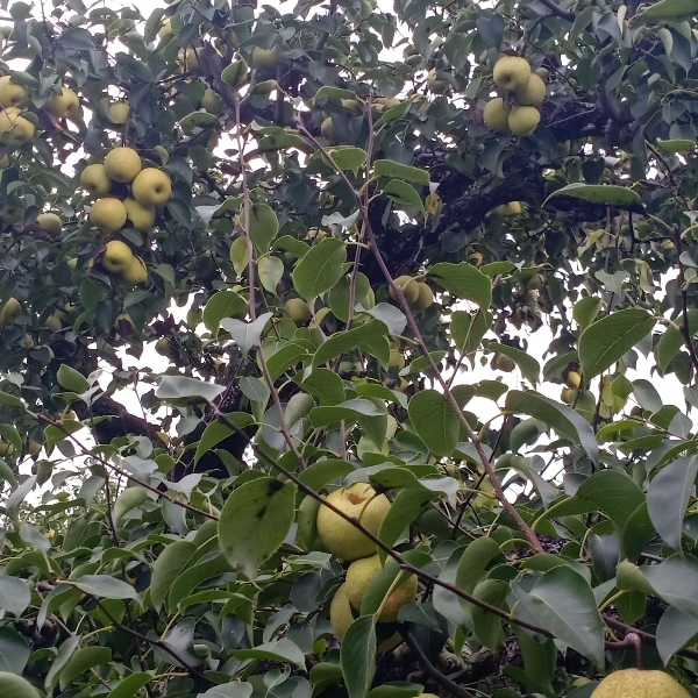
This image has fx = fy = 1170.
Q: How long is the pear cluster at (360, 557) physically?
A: 15.2cm
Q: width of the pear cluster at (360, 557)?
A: 7.9cm
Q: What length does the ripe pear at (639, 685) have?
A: 6.4cm
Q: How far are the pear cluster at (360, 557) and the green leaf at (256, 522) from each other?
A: 20.1cm
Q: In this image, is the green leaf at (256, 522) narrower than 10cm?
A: yes
